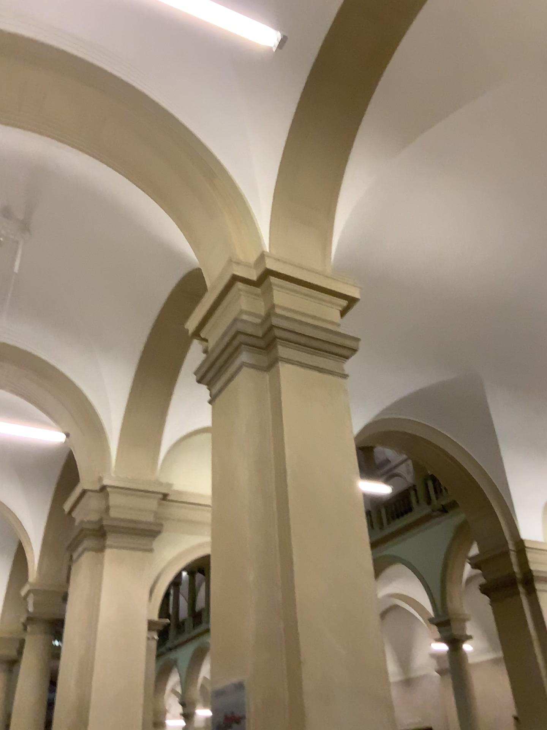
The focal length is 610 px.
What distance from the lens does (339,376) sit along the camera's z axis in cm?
416

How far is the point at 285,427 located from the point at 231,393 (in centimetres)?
51

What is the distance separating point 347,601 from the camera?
3268 millimetres

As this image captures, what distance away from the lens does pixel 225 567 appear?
3.43 metres

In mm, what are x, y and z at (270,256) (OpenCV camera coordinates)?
(-30, -811, 4645)

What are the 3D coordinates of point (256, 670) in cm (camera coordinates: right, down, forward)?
(-9, 153, 305)

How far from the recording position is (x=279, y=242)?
469cm

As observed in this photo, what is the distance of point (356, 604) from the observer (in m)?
3.27

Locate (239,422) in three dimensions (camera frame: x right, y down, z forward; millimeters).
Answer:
(-222, 371, 3840)

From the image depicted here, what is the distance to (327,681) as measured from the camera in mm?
3027

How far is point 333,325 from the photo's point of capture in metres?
4.40

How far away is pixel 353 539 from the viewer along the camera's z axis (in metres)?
3.46

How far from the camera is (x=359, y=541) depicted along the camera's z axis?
3465 mm

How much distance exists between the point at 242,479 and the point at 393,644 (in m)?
1.22
